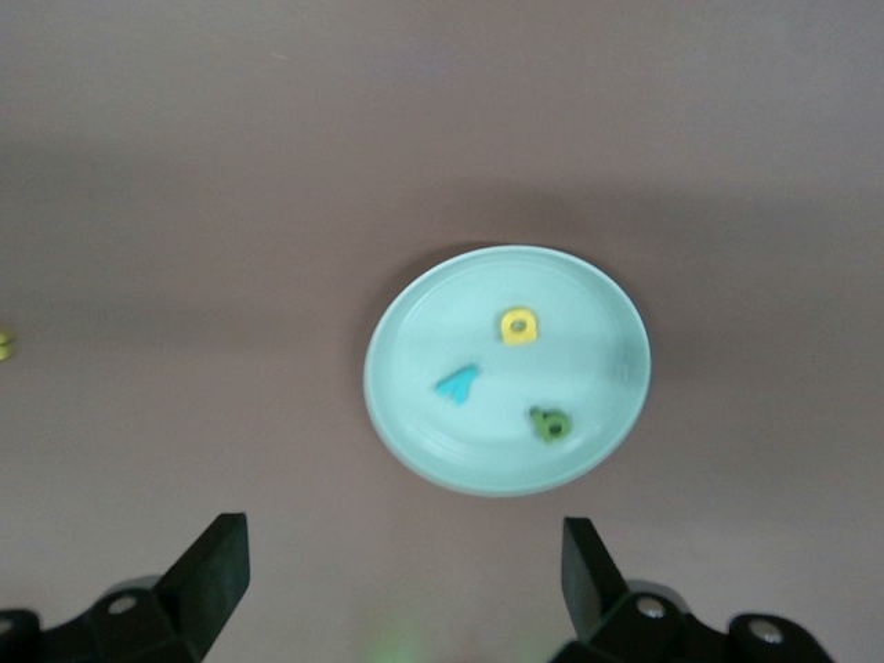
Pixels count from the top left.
[request] Work out how far left or right the blue plate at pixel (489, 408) is from the claw. Tell me briefly.
[reply] Looks like 47 mm right.
[request] Depth reading at the blue plate? Tell me briefly.
[reply] The camera is 407 mm from the blue plate.
